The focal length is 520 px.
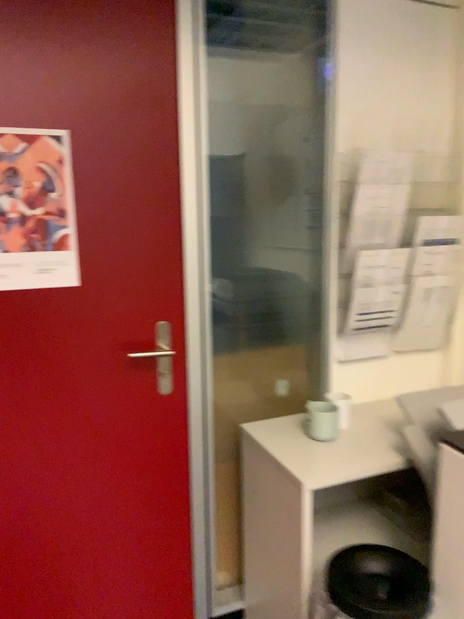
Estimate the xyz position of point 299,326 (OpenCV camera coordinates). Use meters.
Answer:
(0.26, 0.09, 1.96)

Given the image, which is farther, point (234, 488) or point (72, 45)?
point (234, 488)

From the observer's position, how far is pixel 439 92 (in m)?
1.86

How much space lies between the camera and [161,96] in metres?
1.49

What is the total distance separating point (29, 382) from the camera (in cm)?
146

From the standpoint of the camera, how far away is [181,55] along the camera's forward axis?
1.49 m

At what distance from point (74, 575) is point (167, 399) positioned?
606 millimetres

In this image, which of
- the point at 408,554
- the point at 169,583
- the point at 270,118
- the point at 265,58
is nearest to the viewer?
the point at 408,554

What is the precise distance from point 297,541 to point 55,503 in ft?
2.36

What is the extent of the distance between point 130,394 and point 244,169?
84 centimetres

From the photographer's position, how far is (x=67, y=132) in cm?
141

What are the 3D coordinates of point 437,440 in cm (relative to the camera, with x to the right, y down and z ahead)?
(49, 32, 122)

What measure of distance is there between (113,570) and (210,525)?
1.25ft

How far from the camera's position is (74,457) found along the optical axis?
5.07ft

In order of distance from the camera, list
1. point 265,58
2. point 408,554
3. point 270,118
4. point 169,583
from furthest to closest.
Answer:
point 265,58
point 270,118
point 169,583
point 408,554

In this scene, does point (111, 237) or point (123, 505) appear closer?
point (111, 237)

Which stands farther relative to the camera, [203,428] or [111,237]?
[203,428]

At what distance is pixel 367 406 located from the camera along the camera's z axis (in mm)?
1813

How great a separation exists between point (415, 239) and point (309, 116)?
1.87 feet

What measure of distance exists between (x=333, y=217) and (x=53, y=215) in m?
0.90

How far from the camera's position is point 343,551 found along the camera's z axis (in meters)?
1.36

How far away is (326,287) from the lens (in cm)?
180

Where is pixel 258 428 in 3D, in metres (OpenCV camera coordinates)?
(0.09, 0.41, 1.70)
